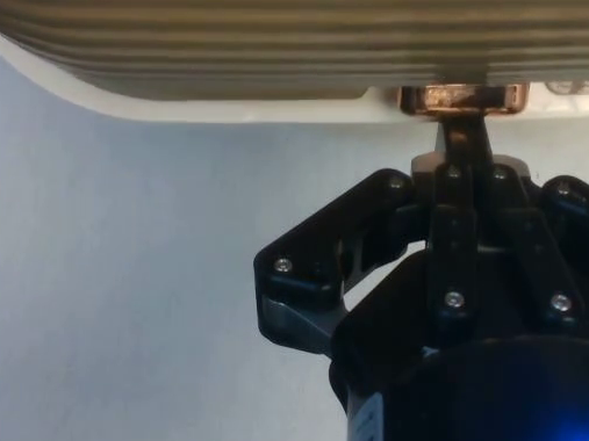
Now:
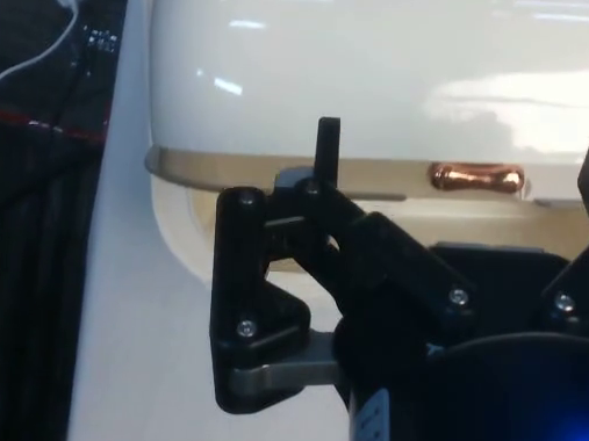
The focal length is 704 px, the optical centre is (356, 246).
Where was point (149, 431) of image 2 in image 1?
[79, 368]
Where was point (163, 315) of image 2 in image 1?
[73, 197]
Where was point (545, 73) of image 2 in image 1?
out of view
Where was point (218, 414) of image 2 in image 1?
[174, 342]
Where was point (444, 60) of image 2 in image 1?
out of view
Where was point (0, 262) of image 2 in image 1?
out of view
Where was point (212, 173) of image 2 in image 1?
out of view
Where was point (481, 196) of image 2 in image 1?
out of view
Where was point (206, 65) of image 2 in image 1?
out of view
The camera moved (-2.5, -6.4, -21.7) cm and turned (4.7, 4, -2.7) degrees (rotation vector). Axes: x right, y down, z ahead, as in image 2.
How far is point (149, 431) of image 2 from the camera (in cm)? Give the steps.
Same point in image 1: (79, 368)
Lens distortion: small
With the camera's turn undone = (79, 368) rotated by (-4.7, -4, 2.7) degrees = (8, 418)
Disparity in x = 8 - 149 = -141 px
Pixels from centre = 8 - 356 = -348 px
Depth = (focal length * move right - pixels from centre * move ahead) / disparity = (704 * (-2.5) - (-348) * (-21.7)) / (-141) = (-1760 - 7551.6) / (-141) = -9311.6 / (-141) = 66.0 cm
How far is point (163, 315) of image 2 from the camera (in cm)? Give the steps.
Same point in image 1: (73, 197)
Lens distortion: small
With the camera's turn undone = (73, 197) rotated by (-4.7, -4, 2.7) degrees = (17, 239)
Disparity in x = 17 - 163 = -146 px
Pixels from centre = 17 - 356 = -339 px
Depth = (focal length * move right - pixels from centre * move ahead) / disparity = (704 * (-2.5) - (-339) * (-21.7)) / (-146) = (-1760 - 7356.3) / (-146) = -9116.3 / (-146) = 62.4 cm
